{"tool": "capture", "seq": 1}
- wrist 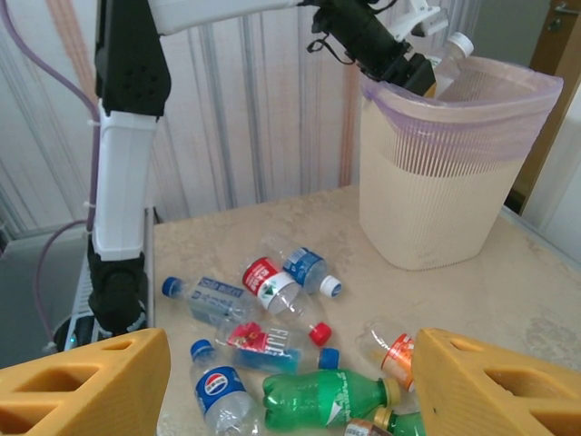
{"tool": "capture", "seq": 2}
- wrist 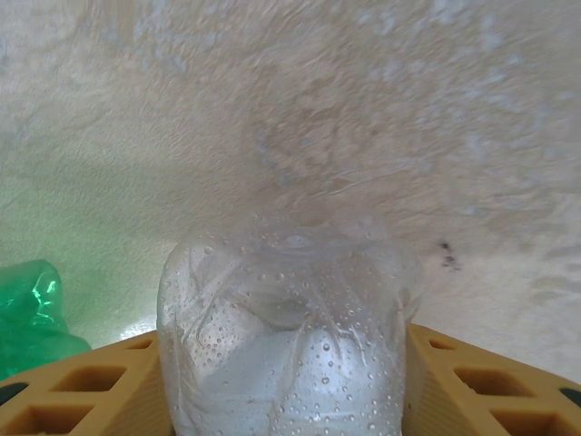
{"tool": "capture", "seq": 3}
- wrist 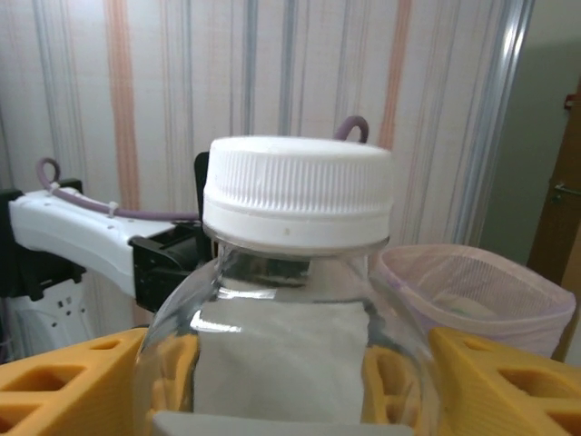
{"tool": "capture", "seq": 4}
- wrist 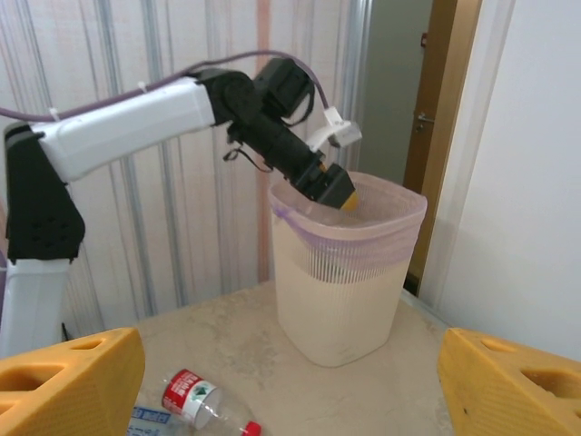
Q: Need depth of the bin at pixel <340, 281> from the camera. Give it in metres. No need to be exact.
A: 0.57 m
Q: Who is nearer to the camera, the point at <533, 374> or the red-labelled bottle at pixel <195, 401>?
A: The point at <533, 374>
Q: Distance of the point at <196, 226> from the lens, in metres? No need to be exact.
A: 0.83 m
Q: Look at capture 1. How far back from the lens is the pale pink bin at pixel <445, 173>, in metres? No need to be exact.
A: 0.49 m
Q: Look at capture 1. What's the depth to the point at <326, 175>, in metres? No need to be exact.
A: 0.91 m
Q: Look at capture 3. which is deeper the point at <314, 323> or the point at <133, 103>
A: The point at <133, 103>
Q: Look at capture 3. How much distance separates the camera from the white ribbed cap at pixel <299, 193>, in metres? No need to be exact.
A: 0.08 m
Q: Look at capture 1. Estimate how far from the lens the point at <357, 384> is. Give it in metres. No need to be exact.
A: 0.41 m
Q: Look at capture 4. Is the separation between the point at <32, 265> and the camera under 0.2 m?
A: No
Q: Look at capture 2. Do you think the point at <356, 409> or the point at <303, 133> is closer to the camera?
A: The point at <356, 409>
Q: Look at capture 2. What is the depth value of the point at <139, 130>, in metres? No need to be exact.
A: 0.11 m
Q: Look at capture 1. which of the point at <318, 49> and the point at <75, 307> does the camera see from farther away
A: The point at <318, 49>
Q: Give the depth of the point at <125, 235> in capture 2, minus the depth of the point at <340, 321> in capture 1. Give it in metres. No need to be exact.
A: -0.43 m
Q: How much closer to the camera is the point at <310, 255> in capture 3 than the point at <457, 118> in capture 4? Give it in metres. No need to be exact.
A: 0.68 m
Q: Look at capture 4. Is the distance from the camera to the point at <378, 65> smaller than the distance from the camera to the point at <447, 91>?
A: No
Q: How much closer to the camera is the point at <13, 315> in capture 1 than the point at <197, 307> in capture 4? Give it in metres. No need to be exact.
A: 0.23 m
